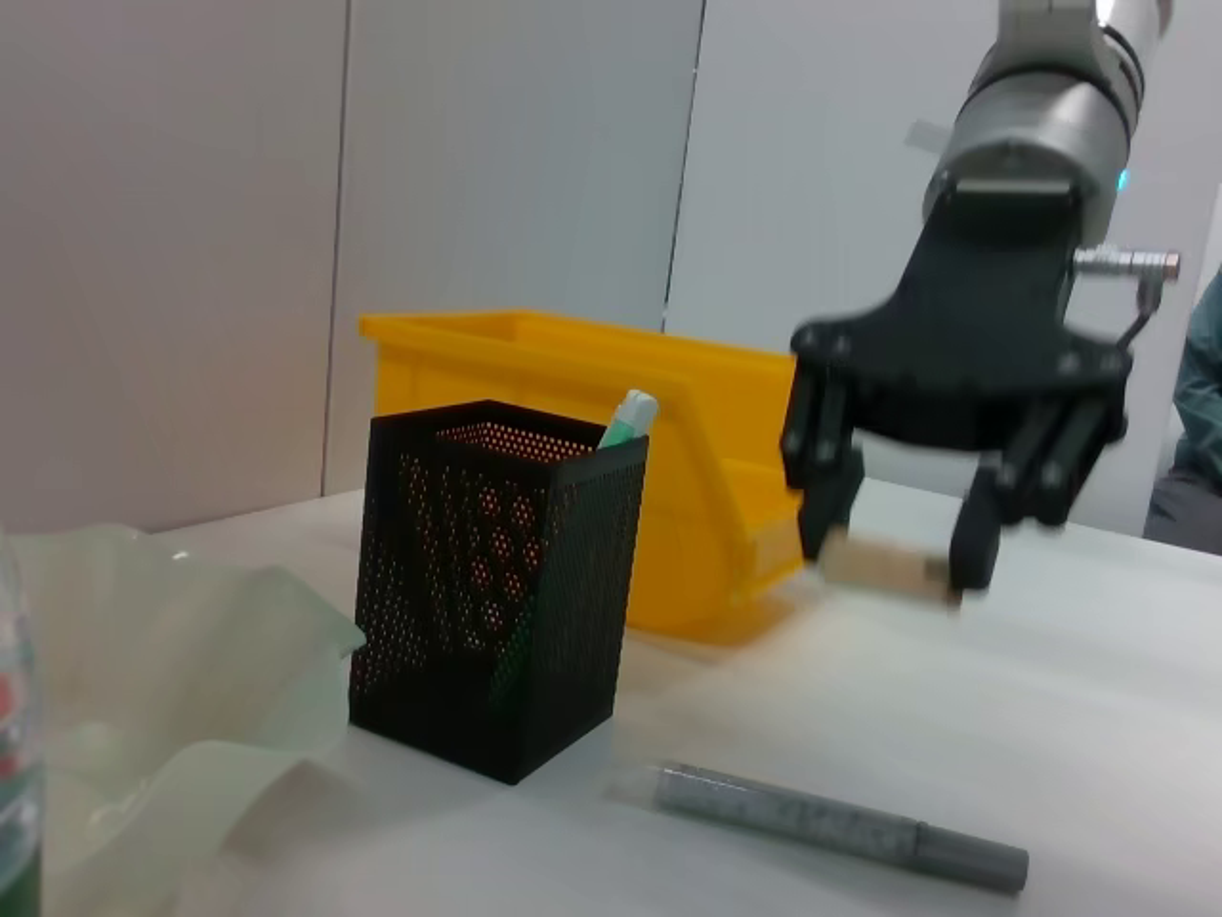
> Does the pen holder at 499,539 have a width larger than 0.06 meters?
Yes.
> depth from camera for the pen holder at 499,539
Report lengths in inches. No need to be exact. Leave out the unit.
15
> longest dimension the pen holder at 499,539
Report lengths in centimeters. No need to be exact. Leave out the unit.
14
